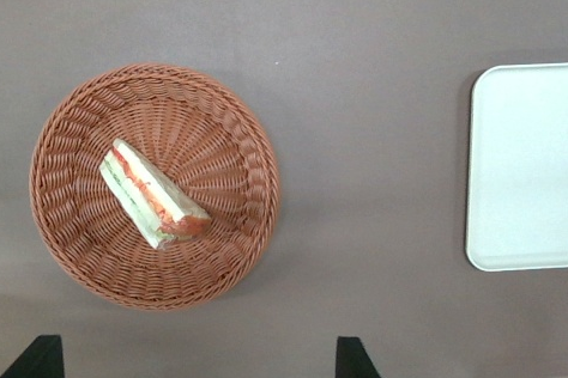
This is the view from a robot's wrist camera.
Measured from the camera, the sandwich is 497 millimeters away.
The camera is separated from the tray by 594 millimeters.
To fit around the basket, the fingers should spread 289 millimeters.
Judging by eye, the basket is 579 millimeters from the camera.
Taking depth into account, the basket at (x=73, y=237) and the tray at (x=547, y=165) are 609 millimeters apart.
